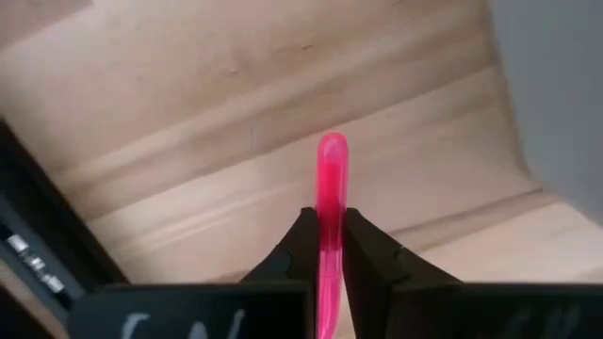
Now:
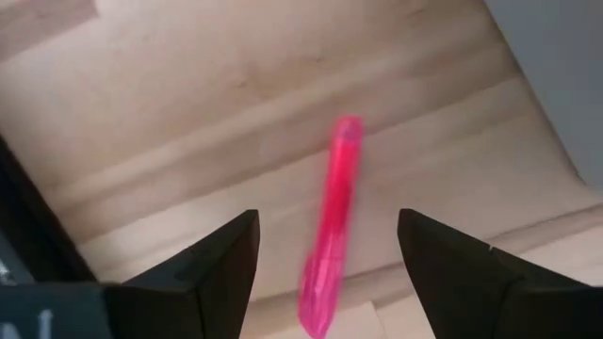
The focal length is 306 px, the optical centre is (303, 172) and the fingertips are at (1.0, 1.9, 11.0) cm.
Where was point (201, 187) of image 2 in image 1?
[197, 170]
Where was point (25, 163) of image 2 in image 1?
[30, 147]
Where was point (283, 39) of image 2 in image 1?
[272, 28]
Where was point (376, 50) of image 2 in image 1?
[363, 38]
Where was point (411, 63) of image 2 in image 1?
[397, 51]
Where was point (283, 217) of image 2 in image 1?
[276, 194]
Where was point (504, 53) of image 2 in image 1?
[486, 42]
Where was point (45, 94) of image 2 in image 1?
[43, 82]
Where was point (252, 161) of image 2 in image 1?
[245, 145]
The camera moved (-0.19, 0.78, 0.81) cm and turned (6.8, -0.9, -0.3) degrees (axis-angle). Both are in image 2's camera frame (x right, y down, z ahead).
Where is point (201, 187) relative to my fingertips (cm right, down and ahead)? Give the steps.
Same point in image 1: (197, 170)
Lens distortion: small
Without the rotation = (197, 170) rotated by (-6.8, 0.9, 0.3) degrees = (202, 206)
Parallax in y = 206 - 187 = 19 px
Pixels from centre = 206 - 172 = 34 px
Depth = (focal length × move down - pixels from centre × move ahead) / parallax = (306 × 0.78 - 34 × 0.81) / 19 = (238.68 - 27.54) / 19 = 211.14 / 19 = 11.1 cm
Right of the camera = (x - centre x) × depth / focal length = (201 - 303) × 11.1 / 306 = -3.7 cm
Down from the camera = (y - centre y) × depth / focal length = (187 - 172) × 11.1 / 306 = 0.5 cm
Offset = (right, down, depth) - fingertips = (-3.7, 0.5, 11.1) - (1.0, 1.9, 11.0) = (-4.7, -1.4, 0.1) cm
Between the fingers? maybe
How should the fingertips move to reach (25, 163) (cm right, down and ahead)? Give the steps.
Same point in image 1: (30, 147)
Lens distortion: small
Without the rotation = (30, 147) rotated by (-6.8, 0.9, 0.3) degrees = (39, 182)
Parallax in y = 182 - 163 = 19 px
Pixels from centre = 182 - 172 = 10 px
Depth = (focal length × move down - pixels from centre × move ahead) / parallax = (306 × 0.78 - 10 × 0.81) / 19 = (238.68 - 8.1) / 19 = 230.58 / 19 = 12.1 cm
Right of the camera = (x - centre x) × depth / focal length = (25 - 303) × 12.1 / 306 = -11.0 cm
Down from the camera = (y - centre y) × depth / focal length = (163 - 172) × 12.1 / 306 = -0.4 cm
Offset = (right, down, depth) - fingertips = (-11.0, -0.4, 12.1) - (1.0, 1.9, 11.0) = (-12.0, -2.3, 1.1) cm
Between the fingers? no
